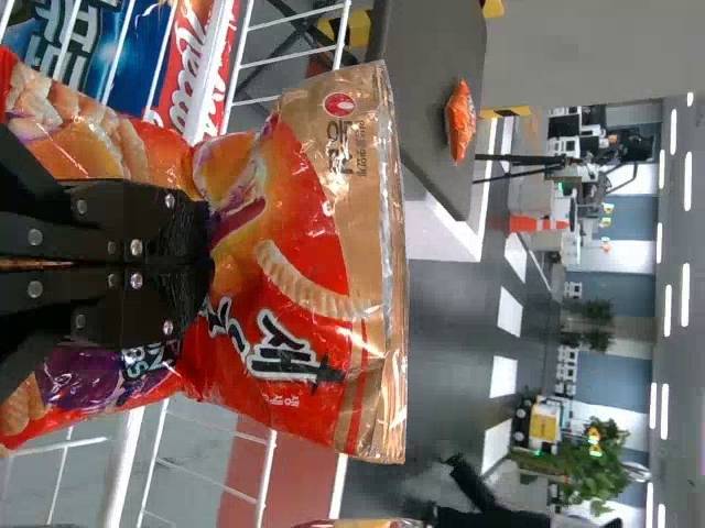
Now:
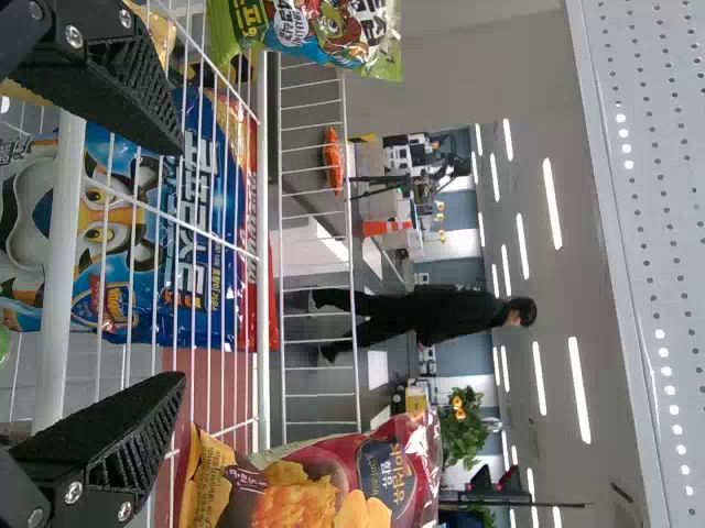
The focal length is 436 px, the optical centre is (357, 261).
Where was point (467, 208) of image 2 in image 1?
[644, 216]
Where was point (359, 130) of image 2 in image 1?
[509, 99]
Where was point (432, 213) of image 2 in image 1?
[597, 217]
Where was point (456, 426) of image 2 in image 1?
[588, 462]
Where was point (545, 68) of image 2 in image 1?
out of view
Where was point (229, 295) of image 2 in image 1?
hidden
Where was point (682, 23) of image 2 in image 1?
out of view
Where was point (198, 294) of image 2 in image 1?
hidden
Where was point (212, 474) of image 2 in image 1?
out of view
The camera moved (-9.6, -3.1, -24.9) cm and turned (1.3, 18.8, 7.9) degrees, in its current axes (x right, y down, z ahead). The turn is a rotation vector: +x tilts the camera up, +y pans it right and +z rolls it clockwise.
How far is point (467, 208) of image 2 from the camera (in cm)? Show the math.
Match in image 1: (644, 216)
Lens distortion: small
With the camera's turn undone = (644, 216) rotated by (-1.3, -18.8, -7.9) degrees = (463, 207)
Shift in x = 463 - 467 = -4 px, too small to triangulate
Depth by eye: about 835.6 cm
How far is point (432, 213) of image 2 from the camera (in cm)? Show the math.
Match in image 1: (597, 217)
Lens distortion: small
With the camera's turn undone = (597, 217) rotated by (-1.3, -18.8, -7.9) degrees = (428, 212)
Shift in x = 428 - 432 = -4 px, too small to triangulate
Depth by eye: about 844.2 cm
